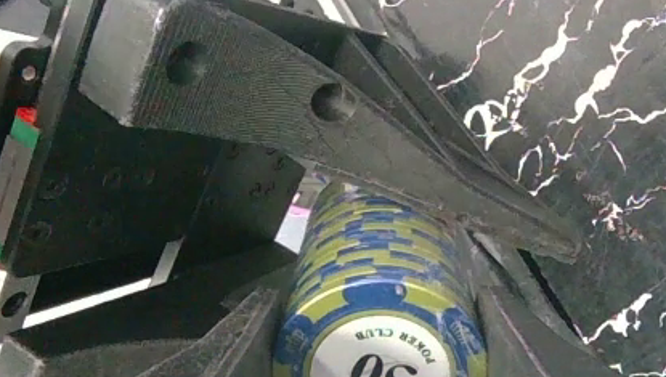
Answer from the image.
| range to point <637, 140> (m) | 0.314 |
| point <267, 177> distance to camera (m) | 0.193 |
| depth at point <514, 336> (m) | 0.105 |
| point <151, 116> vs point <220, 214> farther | point <220, 214> |
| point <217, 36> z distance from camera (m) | 0.120 |
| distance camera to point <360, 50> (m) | 0.176 |
